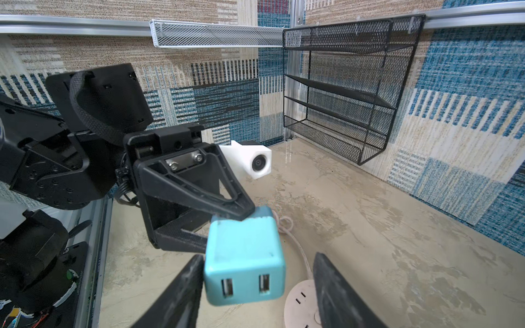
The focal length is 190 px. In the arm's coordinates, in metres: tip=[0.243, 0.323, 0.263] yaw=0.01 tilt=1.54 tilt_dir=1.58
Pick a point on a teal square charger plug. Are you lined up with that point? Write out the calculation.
Teal square charger plug: at (245, 265)
Where the gripper would land, going straight down: (257, 267)
Gap right in the image ≈ -0.006 m
Gap up in the image ≈ -0.004 m
Image right, in the arm's axes = (cos(yaw), sin(yaw)) = (cos(0.01), sin(0.01)) = (1.000, 0.010)
Image up, in the arm's axes = (-sin(yaw), cos(yaw)) = (-0.010, 1.000)
Move = gap right × image right + gap up × image up = -0.006 × (1.000, 0.010) + (-0.004) × (-0.010, 1.000) = (-0.006, -0.004) m
Goal = tip + move = (0.243, 0.323) + (-0.006, -0.004) = (0.237, 0.319) m
Distance to move = √((-0.006)² + (-0.004)²) = 0.007 m
Lined up (within 0.02 m)? 0.007 < 0.02, so yes
